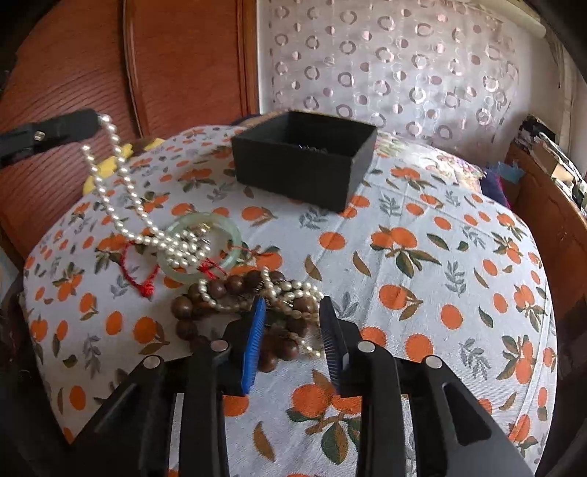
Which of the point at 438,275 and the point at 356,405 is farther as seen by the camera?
the point at 438,275

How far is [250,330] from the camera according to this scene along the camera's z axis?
8.7 cm

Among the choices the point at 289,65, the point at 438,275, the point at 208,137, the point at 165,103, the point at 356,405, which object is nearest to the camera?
the point at 356,405

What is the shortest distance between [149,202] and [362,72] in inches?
80.30

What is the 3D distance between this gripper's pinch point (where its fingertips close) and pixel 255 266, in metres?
0.05

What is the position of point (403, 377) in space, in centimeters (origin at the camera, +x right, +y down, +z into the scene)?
(4.0, 4.7, 6.5)

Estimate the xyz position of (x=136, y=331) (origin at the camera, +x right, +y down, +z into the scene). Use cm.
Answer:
(-11.3, 6.0, 12.7)

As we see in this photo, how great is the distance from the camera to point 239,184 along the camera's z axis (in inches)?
9.69

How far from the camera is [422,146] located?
103.5 centimetres

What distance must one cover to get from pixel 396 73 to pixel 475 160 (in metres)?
1.03

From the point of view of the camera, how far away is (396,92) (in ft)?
4.71

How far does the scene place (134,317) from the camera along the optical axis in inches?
5.28

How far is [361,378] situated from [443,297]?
4.79 inches

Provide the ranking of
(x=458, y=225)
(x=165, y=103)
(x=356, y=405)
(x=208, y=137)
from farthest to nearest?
1. (x=165, y=103)
2. (x=208, y=137)
3. (x=458, y=225)
4. (x=356, y=405)

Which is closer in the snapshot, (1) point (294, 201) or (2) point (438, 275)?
(2) point (438, 275)

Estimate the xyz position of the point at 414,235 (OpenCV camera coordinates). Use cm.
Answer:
(11.5, -1.2, 19.0)

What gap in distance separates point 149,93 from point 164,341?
985mm

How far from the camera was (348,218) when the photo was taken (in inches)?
8.03

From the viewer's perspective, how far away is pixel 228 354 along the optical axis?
2.86 inches

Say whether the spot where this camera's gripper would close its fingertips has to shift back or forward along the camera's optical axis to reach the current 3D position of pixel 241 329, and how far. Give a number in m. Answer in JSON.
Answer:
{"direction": "back", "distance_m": 0.041}

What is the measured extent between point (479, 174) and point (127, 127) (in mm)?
1728

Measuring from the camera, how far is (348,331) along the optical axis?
0.287ft

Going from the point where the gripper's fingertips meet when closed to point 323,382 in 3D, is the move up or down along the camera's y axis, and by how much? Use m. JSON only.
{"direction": "down", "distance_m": 0.040}

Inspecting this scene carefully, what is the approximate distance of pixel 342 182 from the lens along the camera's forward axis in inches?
7.20

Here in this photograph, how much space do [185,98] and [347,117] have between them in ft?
5.00

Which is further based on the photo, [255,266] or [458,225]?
[458,225]

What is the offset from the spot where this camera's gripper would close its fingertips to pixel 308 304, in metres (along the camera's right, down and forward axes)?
(0.009, -0.002, 0.004)
